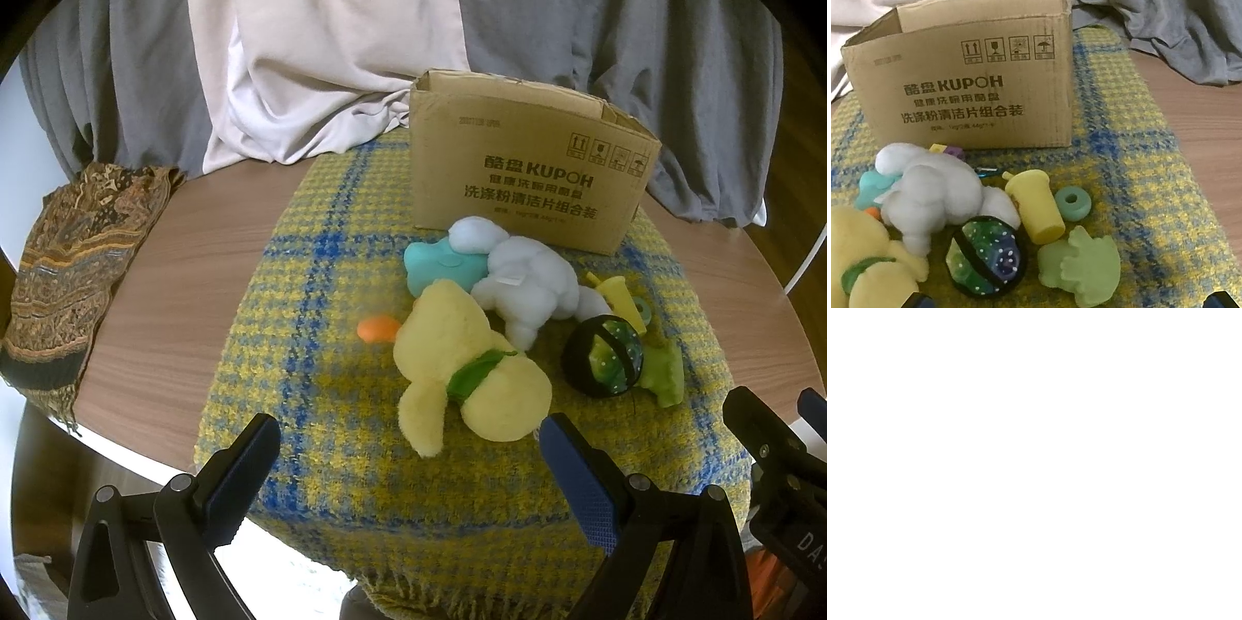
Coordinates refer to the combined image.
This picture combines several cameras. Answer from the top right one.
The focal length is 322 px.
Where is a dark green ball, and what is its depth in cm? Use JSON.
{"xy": [985, 256], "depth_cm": 20.5}
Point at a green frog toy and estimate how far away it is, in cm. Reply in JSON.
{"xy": [1082, 271], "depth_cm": 21.8}
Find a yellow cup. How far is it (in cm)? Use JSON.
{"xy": [1037, 204], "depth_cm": 26.2}
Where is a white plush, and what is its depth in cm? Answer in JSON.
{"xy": [933, 193], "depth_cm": 23.8}
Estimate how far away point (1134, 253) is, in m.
0.26
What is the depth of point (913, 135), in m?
0.32
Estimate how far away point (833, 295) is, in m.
0.20
